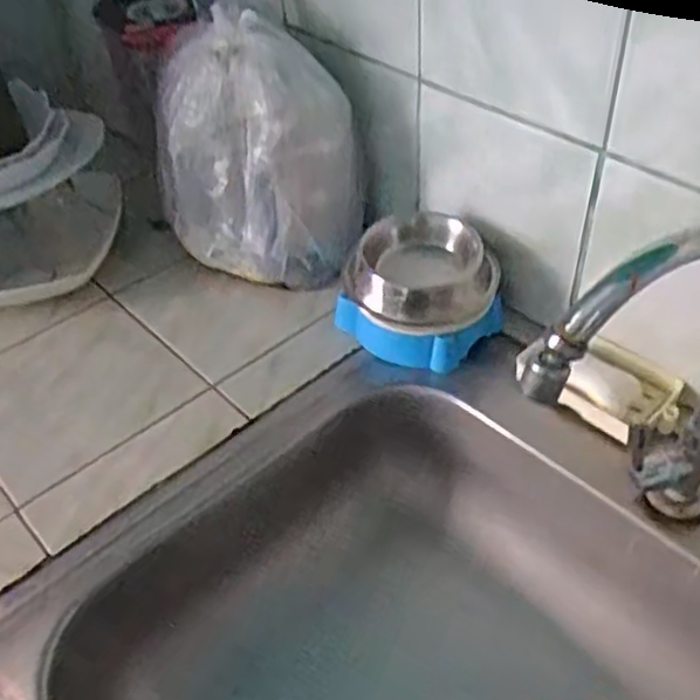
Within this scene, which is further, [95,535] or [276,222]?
[276,222]

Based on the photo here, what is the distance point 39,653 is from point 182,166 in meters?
0.463

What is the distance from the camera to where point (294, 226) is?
0.761 meters

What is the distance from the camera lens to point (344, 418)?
0.690 m

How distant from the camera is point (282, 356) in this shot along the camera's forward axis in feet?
2.475

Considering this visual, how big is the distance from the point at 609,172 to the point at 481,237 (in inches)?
5.18

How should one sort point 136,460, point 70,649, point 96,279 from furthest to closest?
point 96,279 → point 136,460 → point 70,649

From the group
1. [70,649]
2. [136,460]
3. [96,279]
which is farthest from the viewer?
[96,279]

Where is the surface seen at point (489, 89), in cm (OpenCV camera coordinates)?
(12.0, -22.3, 64.4)

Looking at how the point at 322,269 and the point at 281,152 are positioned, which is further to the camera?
the point at 322,269

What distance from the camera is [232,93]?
2.380ft

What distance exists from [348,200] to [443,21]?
0.200 meters

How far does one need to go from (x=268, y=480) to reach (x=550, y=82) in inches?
15.96

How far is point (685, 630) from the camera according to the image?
0.566m

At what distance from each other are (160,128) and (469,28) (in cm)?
34.2

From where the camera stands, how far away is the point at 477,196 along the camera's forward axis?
0.717 meters

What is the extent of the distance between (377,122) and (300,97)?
0.113m

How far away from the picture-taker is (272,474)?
2.167ft

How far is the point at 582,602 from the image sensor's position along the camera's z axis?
62.8 centimetres

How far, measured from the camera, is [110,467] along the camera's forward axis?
651mm

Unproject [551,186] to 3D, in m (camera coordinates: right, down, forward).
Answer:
(0.172, -0.139, 0.638)

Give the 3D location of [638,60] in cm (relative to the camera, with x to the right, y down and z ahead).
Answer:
(20.6, -20.7, 53.5)

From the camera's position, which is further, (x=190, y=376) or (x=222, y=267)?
(x=222, y=267)
